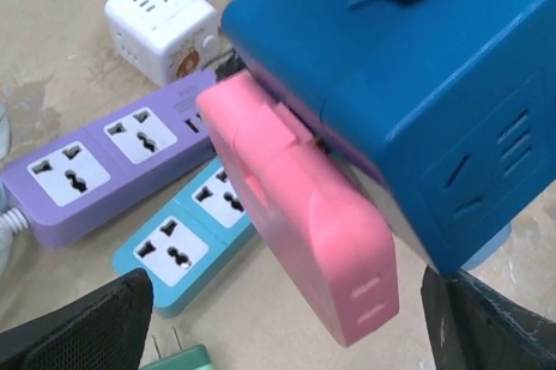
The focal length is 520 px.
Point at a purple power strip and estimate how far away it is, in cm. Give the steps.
Location: (95, 167)
Edge pixels: (102, 117), (142, 199)
Span in the image = sqrt((142 - 102)^2 + (199 - 117)^2) = 91 px
True span ≈ 5.7 cm
Depth = focal length * true span / span in the image = 520 * 5.7 / 91 = 32.6 cm
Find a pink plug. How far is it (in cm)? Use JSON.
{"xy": [309, 210], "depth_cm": 9.7}
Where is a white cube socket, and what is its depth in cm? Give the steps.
Location: (159, 17)
Edge pixels: (121, 55), (204, 0)
Span in the image = sqrt((204 - 121)^2 + (55 - 0)^2) = 100 px
True span ≈ 7.4 cm
Depth = focal length * true span / span in the image = 520 * 7.4 / 100 = 38.5 cm
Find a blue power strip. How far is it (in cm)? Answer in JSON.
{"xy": [185, 231], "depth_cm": 32.1}
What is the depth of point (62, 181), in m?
0.294
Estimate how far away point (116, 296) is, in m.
0.117
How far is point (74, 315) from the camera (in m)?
0.103
